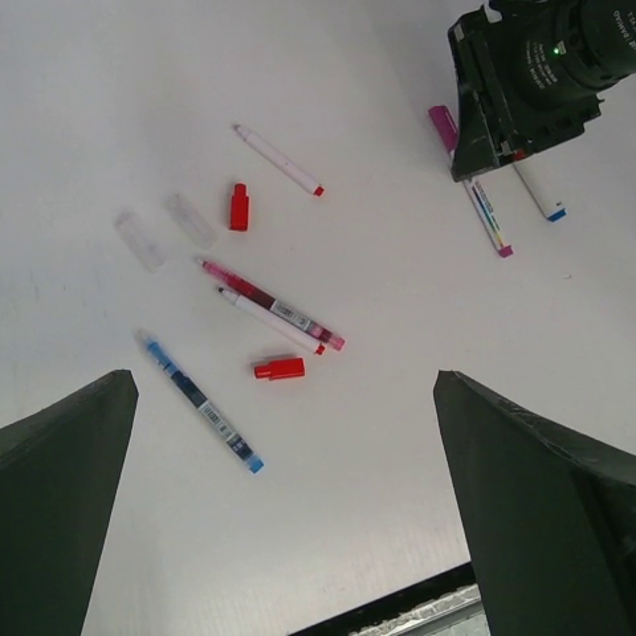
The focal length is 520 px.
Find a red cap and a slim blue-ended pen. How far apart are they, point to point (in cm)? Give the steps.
Red cap: at (277, 370), depth ≈ 35.5 cm
Slim blue-ended pen: at (207, 410), depth ≈ 34.4 cm
Gap across the image ≈ 5.3 cm
Depth gap = 35.5 - 34.4 = 1.1 cm
Distance = √(gap across the image² + depth gap²) = √(5.3² + 1.1²) = 5.4 cm
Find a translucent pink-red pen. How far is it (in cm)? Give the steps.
Position in the image: (245, 288)
Edge pixels: (197, 260), (342, 345)
Apparent span = √((342 - 197)² + (345 - 260)²) = 168 px
True span ≈ 12.1 cm
Distance = focal length · true span / apparent span = 520 · 12.1 / 168 = 37.5 cm
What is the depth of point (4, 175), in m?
0.360
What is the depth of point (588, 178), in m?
0.454
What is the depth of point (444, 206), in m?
0.420
